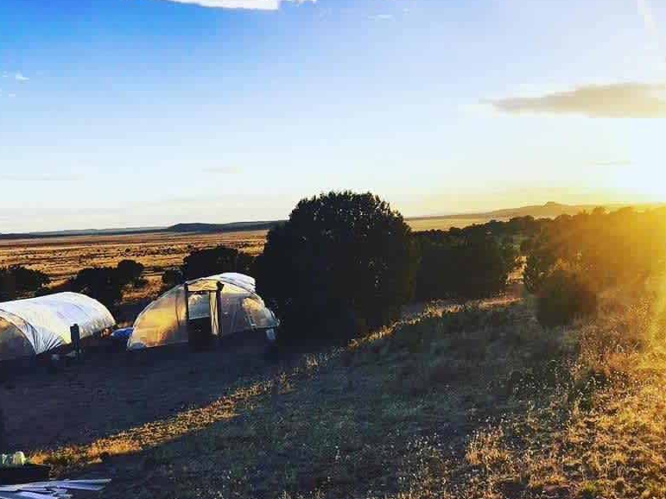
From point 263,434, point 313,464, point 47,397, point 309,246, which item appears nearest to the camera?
point 313,464

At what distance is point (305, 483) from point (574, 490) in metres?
4.22

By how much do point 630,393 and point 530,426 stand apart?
2335 millimetres

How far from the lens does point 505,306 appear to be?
24156 millimetres

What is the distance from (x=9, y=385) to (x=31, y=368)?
2367 millimetres

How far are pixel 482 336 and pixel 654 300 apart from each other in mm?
5562

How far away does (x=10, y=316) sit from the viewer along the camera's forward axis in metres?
27.3

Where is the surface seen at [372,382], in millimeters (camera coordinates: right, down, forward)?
(1094, 3663, 17093)

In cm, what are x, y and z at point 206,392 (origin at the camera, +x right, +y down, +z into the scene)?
(-411, 468, 2063)

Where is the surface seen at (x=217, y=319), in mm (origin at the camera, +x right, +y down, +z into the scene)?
(-5503, 3360, 30045)

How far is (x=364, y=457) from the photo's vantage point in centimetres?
1085

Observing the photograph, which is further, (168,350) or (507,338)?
(168,350)

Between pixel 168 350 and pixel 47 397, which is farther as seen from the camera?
pixel 168 350

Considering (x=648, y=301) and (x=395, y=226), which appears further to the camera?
(x=395, y=226)

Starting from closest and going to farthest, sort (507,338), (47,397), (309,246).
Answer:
(507,338) < (47,397) < (309,246)

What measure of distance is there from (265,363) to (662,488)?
1878 cm

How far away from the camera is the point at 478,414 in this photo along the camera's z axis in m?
12.4

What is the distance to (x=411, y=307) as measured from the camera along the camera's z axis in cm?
3477

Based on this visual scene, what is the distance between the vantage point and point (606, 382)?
12.5 metres

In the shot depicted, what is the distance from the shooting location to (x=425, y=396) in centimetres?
1470

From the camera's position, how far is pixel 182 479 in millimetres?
11162

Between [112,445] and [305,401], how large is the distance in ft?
15.4

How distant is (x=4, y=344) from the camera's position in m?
27.0
